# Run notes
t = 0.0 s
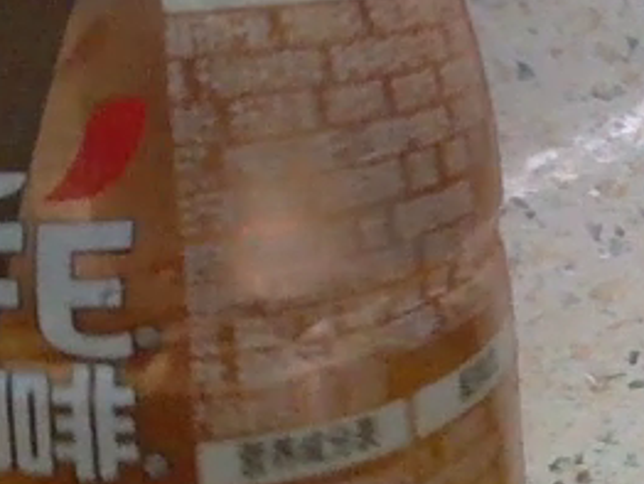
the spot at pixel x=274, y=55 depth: 2.3 inches
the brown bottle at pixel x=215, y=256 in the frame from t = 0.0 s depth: 2.3 inches
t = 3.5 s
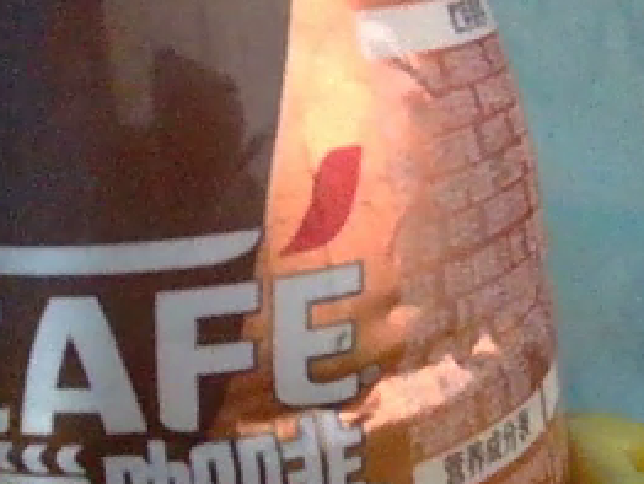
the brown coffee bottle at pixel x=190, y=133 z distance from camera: 2.3 inches
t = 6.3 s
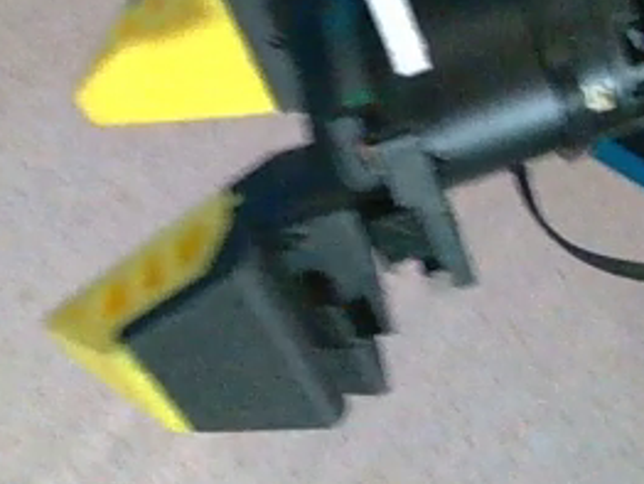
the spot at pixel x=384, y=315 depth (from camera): 8.3 inches
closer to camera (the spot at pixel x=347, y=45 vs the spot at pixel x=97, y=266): the spot at pixel x=347, y=45
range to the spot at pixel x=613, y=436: 25.2 inches
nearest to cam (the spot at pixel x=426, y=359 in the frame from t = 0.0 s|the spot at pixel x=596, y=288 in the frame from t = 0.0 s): the spot at pixel x=426, y=359 in the frame from t = 0.0 s
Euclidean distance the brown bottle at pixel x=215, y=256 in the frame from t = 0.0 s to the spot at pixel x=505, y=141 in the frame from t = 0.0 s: 2.8 inches
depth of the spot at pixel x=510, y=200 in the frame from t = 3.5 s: 2.8 inches
